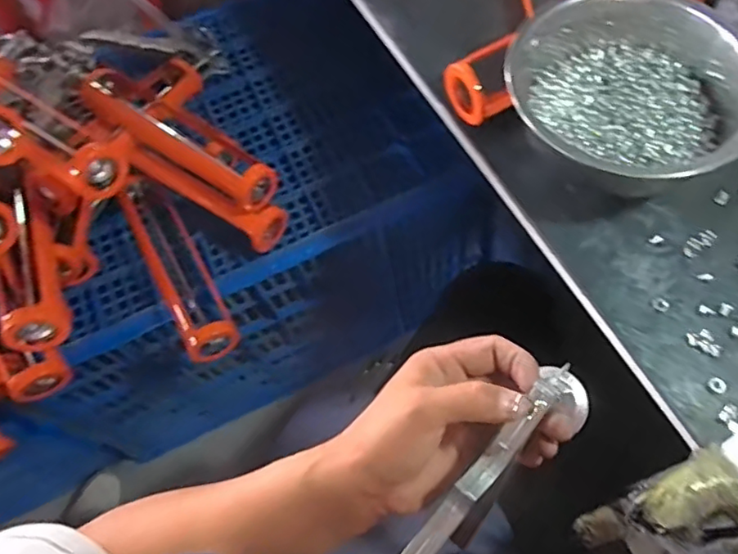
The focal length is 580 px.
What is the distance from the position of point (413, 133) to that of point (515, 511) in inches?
19.07

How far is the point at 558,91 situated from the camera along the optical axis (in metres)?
0.49

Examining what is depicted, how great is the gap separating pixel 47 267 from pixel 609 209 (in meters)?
0.54

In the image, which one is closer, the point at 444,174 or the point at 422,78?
the point at 422,78

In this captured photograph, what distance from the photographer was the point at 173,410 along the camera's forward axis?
0.92m

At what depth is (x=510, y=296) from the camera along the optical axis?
72.8 cm

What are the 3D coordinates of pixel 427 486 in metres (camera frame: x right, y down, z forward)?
(0.033, 0.117, 0.326)

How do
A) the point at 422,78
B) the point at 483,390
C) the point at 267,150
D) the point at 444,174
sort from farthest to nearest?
the point at 267,150
the point at 444,174
the point at 422,78
the point at 483,390

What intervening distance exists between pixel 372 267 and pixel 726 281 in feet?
1.51

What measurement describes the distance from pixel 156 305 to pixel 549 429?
0.50 metres

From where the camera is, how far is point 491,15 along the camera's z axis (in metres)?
0.58

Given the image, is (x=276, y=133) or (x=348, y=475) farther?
(x=276, y=133)

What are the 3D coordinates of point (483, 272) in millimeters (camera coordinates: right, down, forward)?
(148, -6, 736)

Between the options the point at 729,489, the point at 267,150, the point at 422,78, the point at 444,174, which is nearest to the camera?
the point at 729,489

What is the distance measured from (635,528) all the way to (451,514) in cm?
24.9

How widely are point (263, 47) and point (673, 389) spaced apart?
0.73 m

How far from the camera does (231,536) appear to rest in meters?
0.34

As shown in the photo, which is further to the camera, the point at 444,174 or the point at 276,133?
the point at 276,133

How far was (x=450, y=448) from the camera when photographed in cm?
34.1

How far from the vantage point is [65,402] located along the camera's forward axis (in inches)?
29.85

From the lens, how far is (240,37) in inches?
34.48

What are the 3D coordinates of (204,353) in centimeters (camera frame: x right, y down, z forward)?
(-17.3, 8.2, 63.9)

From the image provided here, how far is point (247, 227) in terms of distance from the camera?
0.64 metres
